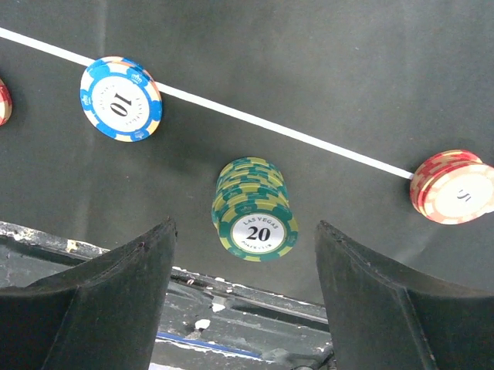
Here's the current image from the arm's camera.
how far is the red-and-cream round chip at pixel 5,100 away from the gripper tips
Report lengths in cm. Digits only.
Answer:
13.8
